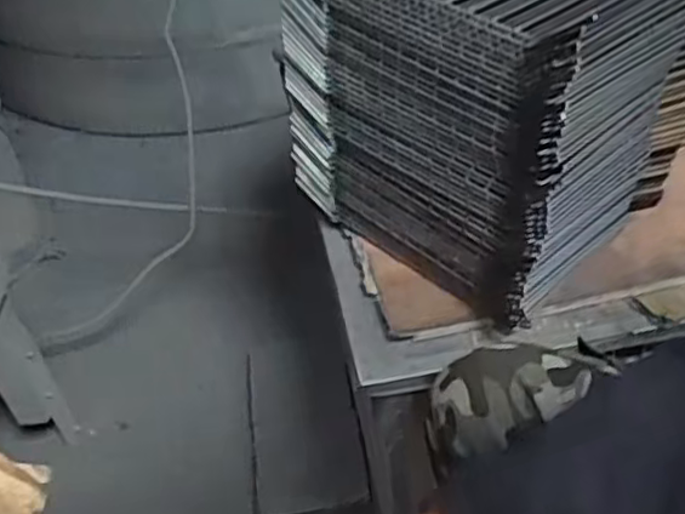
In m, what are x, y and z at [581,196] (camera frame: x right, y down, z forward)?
(0.201, -0.050, 0.643)

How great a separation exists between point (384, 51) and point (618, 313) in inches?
12.90

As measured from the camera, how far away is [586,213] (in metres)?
0.668

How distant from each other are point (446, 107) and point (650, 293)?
287 mm

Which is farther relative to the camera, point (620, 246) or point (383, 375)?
point (620, 246)

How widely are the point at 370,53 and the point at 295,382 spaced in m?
0.652

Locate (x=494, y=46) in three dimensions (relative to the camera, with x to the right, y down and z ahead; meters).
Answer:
(0.105, -0.146, 0.535)

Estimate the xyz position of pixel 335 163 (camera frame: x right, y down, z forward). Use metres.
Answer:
(-0.007, -0.090, 0.747)

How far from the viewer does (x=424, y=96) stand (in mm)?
613

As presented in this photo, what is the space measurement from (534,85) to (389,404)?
0.325 m

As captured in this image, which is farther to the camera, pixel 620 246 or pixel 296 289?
pixel 296 289

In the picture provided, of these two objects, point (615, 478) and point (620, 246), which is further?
point (620, 246)

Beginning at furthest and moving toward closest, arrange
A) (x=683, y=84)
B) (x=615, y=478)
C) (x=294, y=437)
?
(x=294, y=437), (x=683, y=84), (x=615, y=478)

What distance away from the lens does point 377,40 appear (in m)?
0.623

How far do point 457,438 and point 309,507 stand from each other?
1.720 ft

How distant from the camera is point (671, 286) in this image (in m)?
0.722

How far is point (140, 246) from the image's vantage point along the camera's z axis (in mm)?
1532

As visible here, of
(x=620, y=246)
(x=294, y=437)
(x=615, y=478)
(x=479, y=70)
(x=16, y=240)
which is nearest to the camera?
(x=615, y=478)

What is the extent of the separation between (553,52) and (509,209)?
131 millimetres

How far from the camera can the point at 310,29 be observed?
2.140 ft

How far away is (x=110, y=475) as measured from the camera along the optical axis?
1.159m

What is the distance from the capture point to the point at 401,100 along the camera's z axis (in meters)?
0.636

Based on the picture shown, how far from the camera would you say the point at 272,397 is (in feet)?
3.863
